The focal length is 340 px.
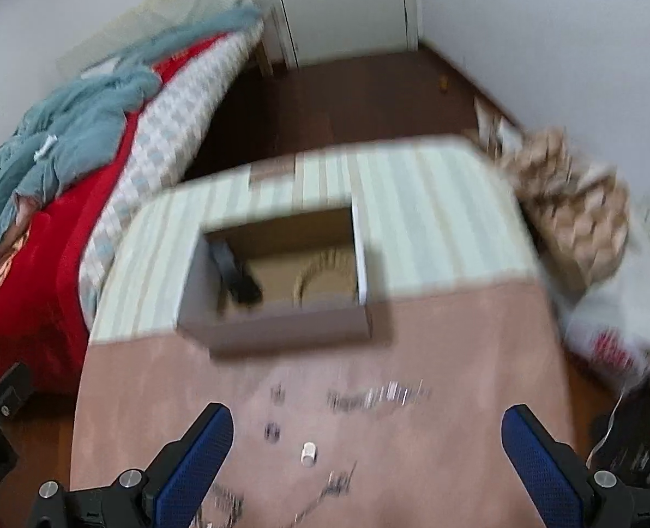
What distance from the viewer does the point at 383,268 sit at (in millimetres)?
368

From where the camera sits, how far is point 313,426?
279 mm

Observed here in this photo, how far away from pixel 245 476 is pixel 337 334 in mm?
165

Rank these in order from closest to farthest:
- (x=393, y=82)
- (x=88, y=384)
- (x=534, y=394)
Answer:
1. (x=534, y=394)
2. (x=88, y=384)
3. (x=393, y=82)

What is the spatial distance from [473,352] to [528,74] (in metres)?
1.201

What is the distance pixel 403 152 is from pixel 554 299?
542mm

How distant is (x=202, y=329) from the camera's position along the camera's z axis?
30.3 cm

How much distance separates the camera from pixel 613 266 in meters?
0.552

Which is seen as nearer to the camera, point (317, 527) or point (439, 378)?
point (317, 527)

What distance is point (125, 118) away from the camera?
72.6 centimetres

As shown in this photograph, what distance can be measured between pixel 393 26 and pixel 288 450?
8.399 ft

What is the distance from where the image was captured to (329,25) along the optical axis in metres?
1.922

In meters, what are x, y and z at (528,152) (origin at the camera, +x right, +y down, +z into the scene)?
(0.467, -0.286, 0.663)

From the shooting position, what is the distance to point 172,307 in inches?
15.77

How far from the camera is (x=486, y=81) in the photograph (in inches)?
51.40

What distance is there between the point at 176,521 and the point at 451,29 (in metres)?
2.111

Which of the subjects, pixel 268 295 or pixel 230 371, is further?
pixel 268 295

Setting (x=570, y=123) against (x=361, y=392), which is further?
(x=570, y=123)

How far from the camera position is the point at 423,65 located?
5.960 feet

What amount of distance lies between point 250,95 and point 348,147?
1.030 metres

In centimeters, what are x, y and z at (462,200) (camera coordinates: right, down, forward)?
(17.5, -8.7, 40.5)

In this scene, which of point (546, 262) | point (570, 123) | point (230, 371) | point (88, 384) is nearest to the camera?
point (230, 371)

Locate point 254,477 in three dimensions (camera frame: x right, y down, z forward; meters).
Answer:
(-0.071, 0.192, 0.259)
